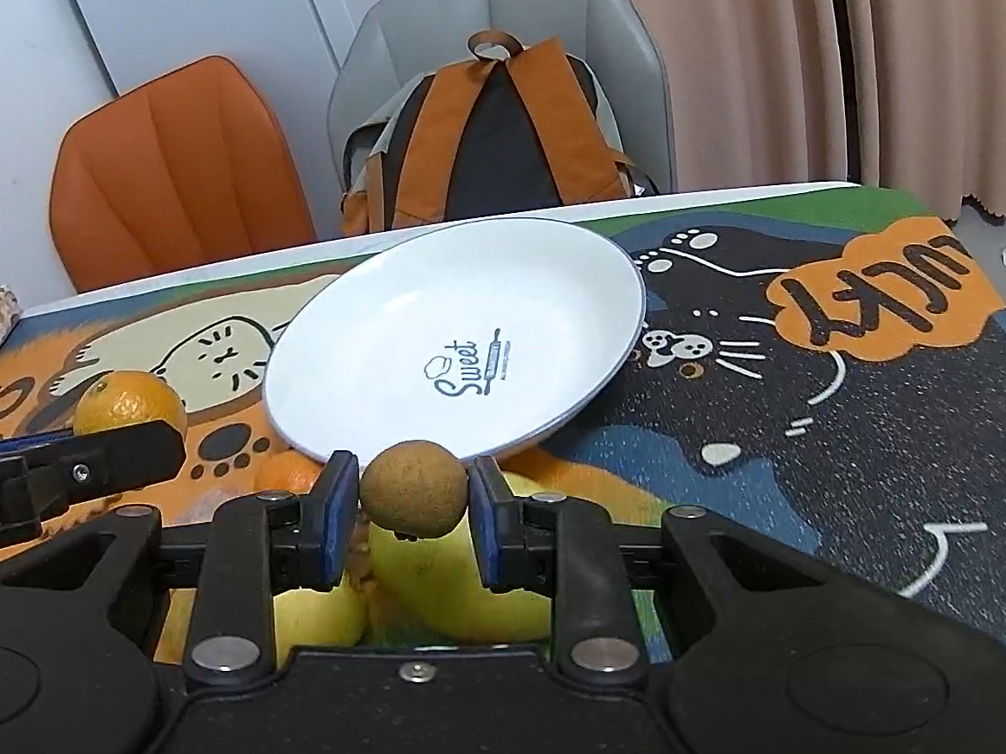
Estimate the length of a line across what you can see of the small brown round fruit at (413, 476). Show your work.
Real span ≈ 2.0 cm
Opposite edges: (413, 441), (413, 536)
Span in pixels = 536 - 441 = 95 px
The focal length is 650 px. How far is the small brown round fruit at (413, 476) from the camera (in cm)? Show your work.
Distance from the camera = focal length * real span / span in pixels = 650 * 2.0 / 95 = 13.7 cm
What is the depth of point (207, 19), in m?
1.046
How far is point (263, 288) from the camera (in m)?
0.531
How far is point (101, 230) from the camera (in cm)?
107.5
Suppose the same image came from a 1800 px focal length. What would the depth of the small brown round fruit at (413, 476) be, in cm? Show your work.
Distance from the camera = focal length * real span / span in pixels = 1800 * 2.0 / 95 = 37.9 cm
